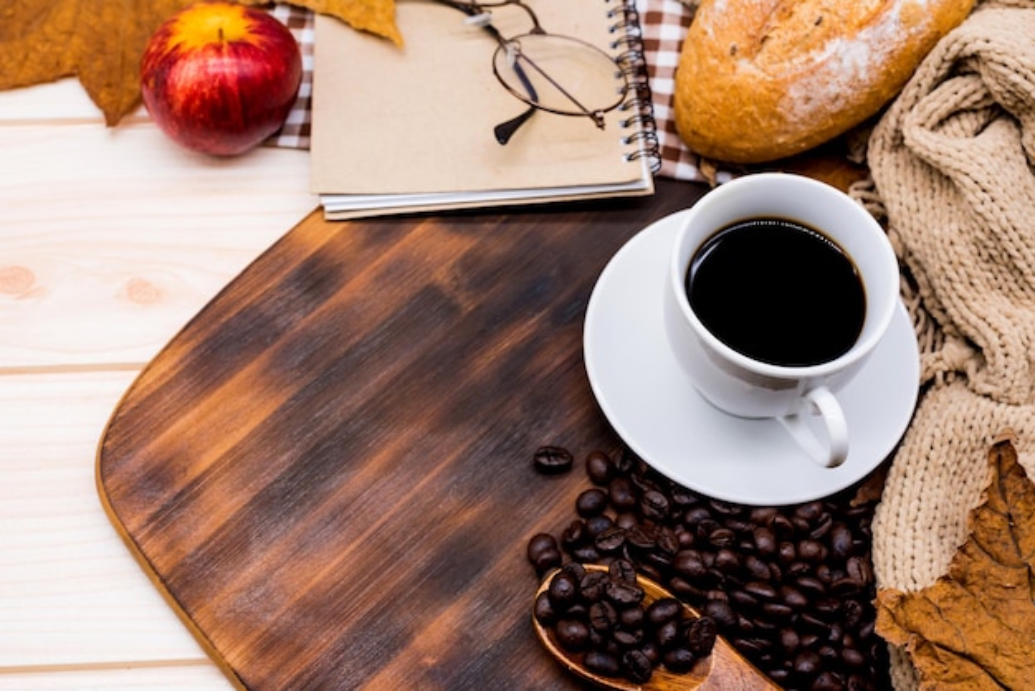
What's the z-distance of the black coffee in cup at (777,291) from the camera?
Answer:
It's 66.5 cm away.
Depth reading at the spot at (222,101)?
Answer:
I'd say 74.5 cm.
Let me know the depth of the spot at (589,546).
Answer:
That's 69.0 cm.
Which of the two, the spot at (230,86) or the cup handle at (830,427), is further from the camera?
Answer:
That would be the spot at (230,86).
